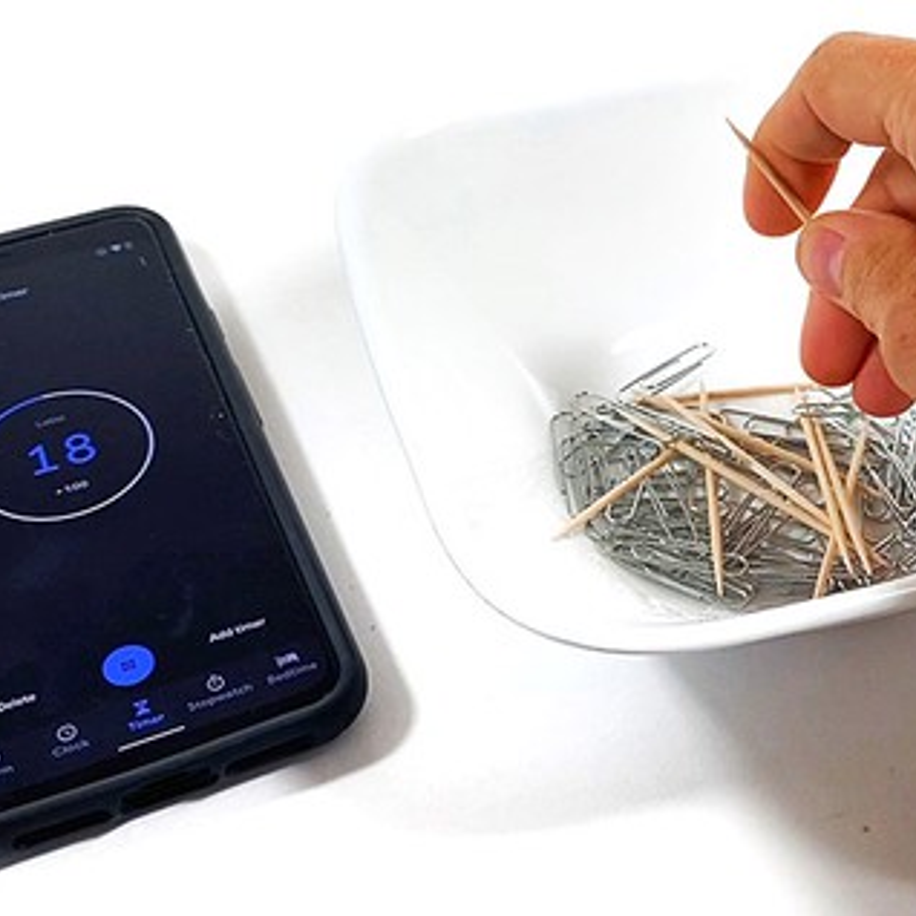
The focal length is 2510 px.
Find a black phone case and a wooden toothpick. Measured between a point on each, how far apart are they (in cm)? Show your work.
Black phone case: pixel (159, 773), depth ≈ 57.3 cm
Wooden toothpick: pixel (773, 177), depth ≈ 62.6 cm
Offset across the image ≈ 20.2 cm
Depth offset = 62.6 − 57.3 = 5.3 cm
Distance = √(offset across the image² + depth offset²) = √(20.2² + 5.3²) = 20.9 cm
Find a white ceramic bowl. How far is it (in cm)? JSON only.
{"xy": [594, 312], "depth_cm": 68.9}
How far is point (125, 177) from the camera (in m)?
0.744
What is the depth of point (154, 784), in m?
0.575
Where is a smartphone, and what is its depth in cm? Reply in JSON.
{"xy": [79, 537], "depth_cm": 61.4}
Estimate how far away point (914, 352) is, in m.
0.548
